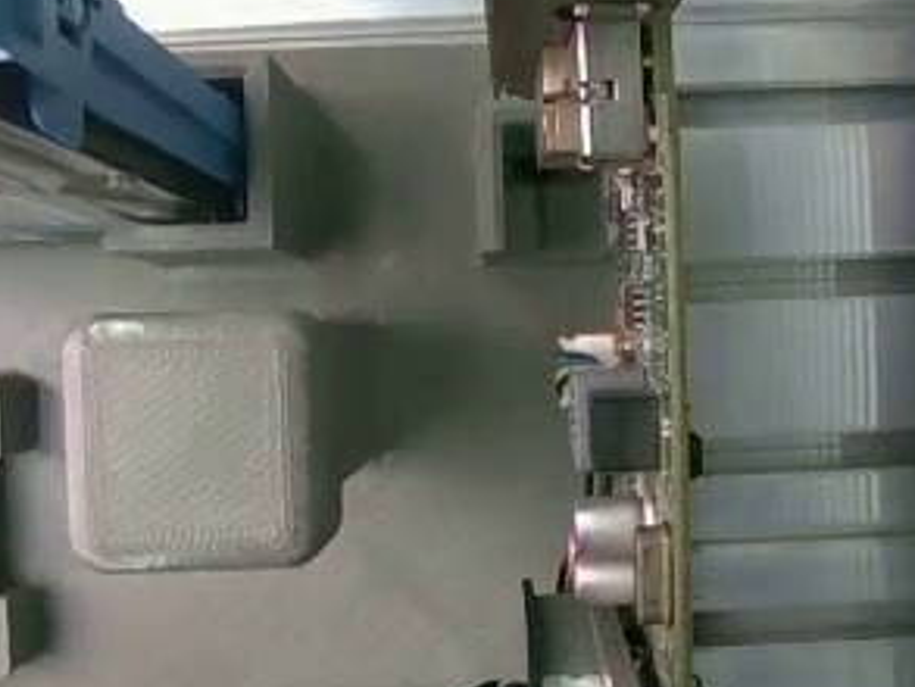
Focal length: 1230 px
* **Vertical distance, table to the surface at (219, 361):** 14.1 centimeters.
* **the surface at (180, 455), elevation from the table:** 14.1 centimeters.
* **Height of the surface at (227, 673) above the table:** 0.0 centimeters.
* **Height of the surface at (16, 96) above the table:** 13.5 centimeters.
